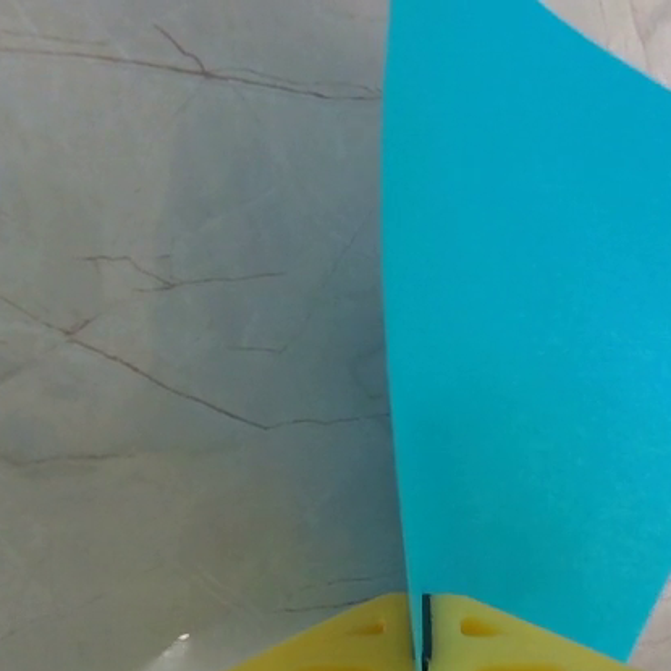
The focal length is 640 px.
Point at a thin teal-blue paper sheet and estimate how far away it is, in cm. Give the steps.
Pixel: (599, 257)
Endpoints: (406, 561), (633, 71)
Size in pixels = √((633 − 406)² + (561 − 71)²) = 540 px
True size ≈ 10.0 cm
Distance from the camera = focal length × true size ÷ size in pixels = 640 × 10.0 ÷ 540 = 11.9 cm
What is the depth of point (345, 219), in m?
0.101
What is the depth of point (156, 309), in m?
0.087
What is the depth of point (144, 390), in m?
0.088
